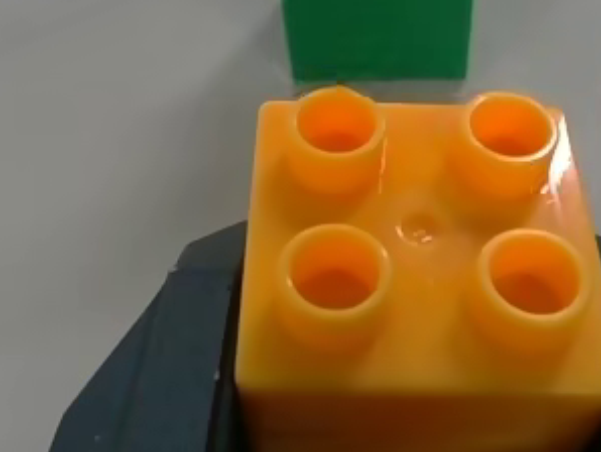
Please determine how far apart the spot at (x=388, y=87) and the spot at (x=293, y=333) are. Answer in inches. No need to be exact.
3 inches
I wonder if the spot at (x=575, y=29) is further away from the camera than the spot at (x=368, y=315). Answer yes or no.
Yes
Can you tell how far the spot at (x=236, y=63) is from the camera in inches? No need to be exact.
6 inches
